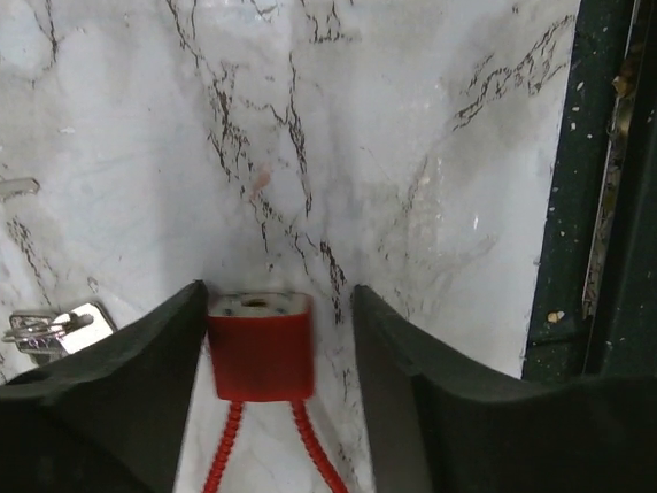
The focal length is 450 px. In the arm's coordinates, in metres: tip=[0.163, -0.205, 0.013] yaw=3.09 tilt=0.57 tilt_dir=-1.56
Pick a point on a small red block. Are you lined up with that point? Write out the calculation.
Small red block: at (261, 349)
Where the gripper would land: (279, 297)
Error right in the picture: about -0.004 m
Error up in the picture: about -0.010 m
Picture right, in the arm's axes = (cos(yaw), sin(yaw)) = (cos(3.09), sin(3.09)) = (-0.999, 0.052)
Picture up, in the arm's axes = (-sin(yaw), cos(yaw)) = (-0.052, -0.999)
Move = error right * picture right + error up * picture up = -0.004 * (-0.999, 0.052) + (-0.010) * (-0.052, -0.999) = (0.005, 0.010) m
New position = tip + move = (0.163, -0.205) + (0.005, 0.010) = (0.168, -0.195) m
Length of the move = sqrt(0.005^2 + 0.010^2) = 0.011 m
Lined up (within 0.02 m)? 0.011 < 0.02, so yes
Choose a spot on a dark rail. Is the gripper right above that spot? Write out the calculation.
Dark rail: at (605, 190)
Where the gripper would land: (279, 297)
Error right in the picture: about 0.110 m
Error up in the picture: about 0.033 m
Picture right, in the arm's axes = (cos(yaw), sin(yaw)) = (cos(3.09), sin(3.09)) = (-0.999, 0.052)
Picture up, in the arm's axes = (-sin(yaw), cos(yaw)) = (-0.052, -0.999)
Move = error right * picture right + error up * picture up = 0.110 * (-0.999, 0.052) + 0.033 * (-0.052, -0.999) = (-0.112, -0.027) m
New position = tip + move = (0.163, -0.205) + (-0.112, -0.027) = (0.051, -0.232) m
Length of the move = sqrt((-0.112)^2 + (-0.027)^2) = 0.115 m
Lined up (within 0.02 m)? 0.115 >= 0.02, so no
